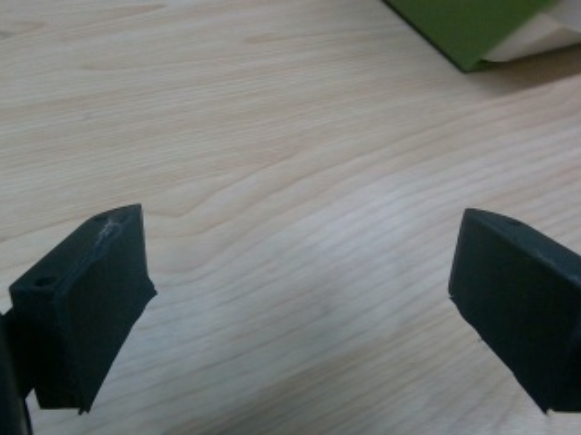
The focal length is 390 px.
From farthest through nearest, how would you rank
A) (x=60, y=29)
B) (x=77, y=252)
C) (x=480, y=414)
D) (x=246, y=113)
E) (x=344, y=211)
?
(x=60, y=29) > (x=246, y=113) > (x=344, y=211) > (x=480, y=414) > (x=77, y=252)

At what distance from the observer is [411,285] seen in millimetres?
147

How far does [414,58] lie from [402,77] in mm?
21

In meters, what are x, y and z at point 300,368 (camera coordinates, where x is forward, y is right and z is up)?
(0.125, 0.003, -0.048)

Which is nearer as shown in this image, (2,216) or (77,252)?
(77,252)

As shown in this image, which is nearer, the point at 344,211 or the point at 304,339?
the point at 304,339

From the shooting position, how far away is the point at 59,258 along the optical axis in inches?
2.77

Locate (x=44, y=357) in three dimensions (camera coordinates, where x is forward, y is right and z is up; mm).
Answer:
(64, -42, -24)

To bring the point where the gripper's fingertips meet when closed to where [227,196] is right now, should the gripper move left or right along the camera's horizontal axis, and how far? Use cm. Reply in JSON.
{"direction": "left", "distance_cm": 2.8}

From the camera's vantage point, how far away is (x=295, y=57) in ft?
0.723

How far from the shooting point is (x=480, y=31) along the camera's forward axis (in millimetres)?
209

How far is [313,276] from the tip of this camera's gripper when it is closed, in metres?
0.036

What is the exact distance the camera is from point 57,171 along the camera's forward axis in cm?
15.7

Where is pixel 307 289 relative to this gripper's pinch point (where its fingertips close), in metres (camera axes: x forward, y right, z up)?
(0.028, 0.004, -0.019)

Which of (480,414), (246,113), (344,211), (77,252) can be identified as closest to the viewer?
(77,252)

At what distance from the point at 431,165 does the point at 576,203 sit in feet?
0.208

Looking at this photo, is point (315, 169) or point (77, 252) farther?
point (315, 169)

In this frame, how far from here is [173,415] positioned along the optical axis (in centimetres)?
11.3

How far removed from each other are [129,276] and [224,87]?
13.7 centimetres

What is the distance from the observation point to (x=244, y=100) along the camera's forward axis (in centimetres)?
19.5

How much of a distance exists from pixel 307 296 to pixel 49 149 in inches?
4.99

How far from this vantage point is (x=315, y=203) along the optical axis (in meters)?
0.163

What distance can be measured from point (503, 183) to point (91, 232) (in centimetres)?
17.1

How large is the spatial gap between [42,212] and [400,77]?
0.619 feet

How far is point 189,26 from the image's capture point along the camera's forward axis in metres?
0.228

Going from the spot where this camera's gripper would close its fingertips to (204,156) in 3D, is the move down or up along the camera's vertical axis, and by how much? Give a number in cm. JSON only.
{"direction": "up", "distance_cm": 3.3}

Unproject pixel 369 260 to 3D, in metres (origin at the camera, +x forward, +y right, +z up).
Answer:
(0.151, 0.030, -0.016)
